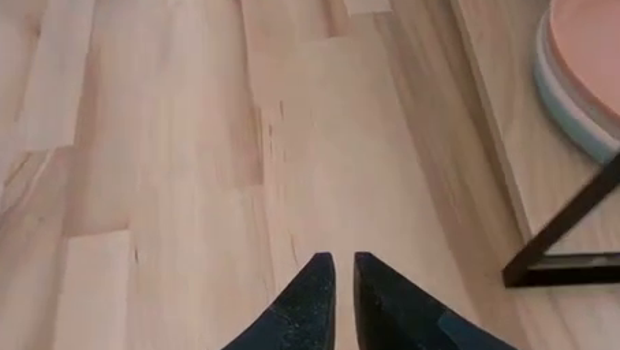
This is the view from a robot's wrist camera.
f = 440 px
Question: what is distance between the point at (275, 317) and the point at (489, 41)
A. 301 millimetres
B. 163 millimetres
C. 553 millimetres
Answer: A. 301 millimetres

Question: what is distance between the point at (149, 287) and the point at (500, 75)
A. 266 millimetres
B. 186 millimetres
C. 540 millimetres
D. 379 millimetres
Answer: A. 266 millimetres

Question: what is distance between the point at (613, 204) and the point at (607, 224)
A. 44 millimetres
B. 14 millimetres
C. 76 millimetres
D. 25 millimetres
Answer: B. 14 millimetres

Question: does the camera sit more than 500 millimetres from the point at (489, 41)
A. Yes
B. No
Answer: B. No

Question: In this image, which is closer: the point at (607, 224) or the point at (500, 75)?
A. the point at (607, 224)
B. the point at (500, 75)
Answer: A. the point at (607, 224)

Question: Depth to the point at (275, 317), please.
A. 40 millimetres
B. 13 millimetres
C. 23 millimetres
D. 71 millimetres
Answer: D. 71 millimetres

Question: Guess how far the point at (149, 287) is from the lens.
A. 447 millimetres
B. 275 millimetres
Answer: B. 275 millimetres

